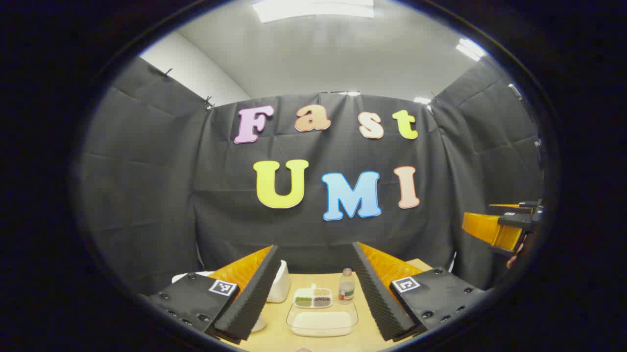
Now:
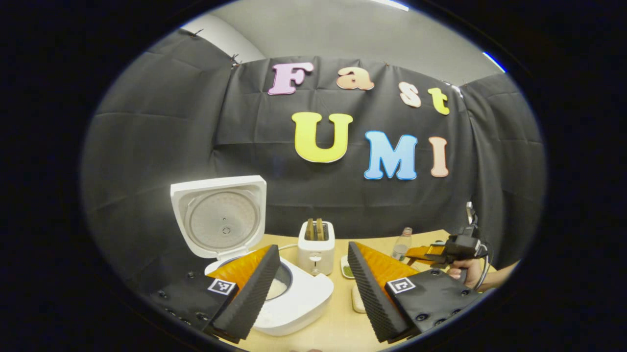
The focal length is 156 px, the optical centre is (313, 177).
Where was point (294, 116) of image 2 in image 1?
[255, 165]
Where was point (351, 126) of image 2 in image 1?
[308, 171]
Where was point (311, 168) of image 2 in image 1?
[274, 212]
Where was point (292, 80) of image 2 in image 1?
[254, 127]
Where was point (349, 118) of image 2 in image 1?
[305, 163]
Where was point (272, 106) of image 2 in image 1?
[238, 155]
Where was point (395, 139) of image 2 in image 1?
[354, 178]
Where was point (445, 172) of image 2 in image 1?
[415, 202]
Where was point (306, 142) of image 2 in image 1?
[266, 190]
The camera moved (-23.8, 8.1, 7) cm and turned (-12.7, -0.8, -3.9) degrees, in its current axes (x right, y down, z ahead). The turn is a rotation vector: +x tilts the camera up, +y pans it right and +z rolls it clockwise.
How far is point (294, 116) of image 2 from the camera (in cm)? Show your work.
Same point in image 1: (255, 165)
Lens distortion: too large to triangulate
Depth ≈ 85.9 cm
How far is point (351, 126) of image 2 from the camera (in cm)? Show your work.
Same point in image 1: (308, 171)
Lens distortion: too large to triangulate
Depth ≈ 87.4 cm
